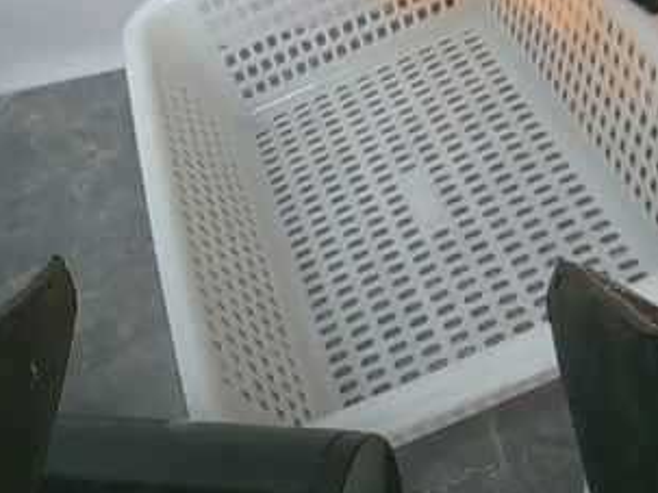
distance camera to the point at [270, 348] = 44 centimetres
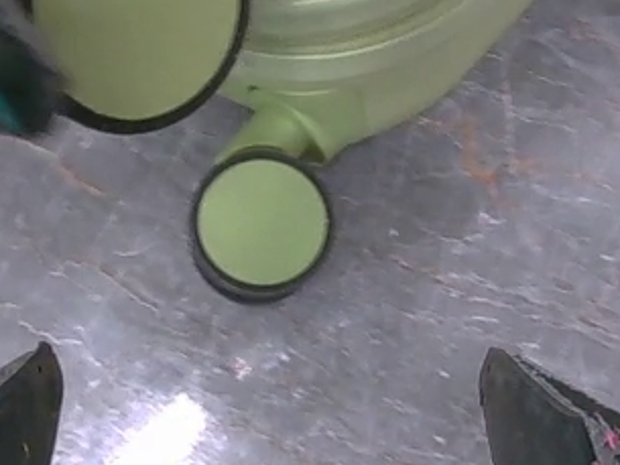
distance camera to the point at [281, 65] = 26 centimetres
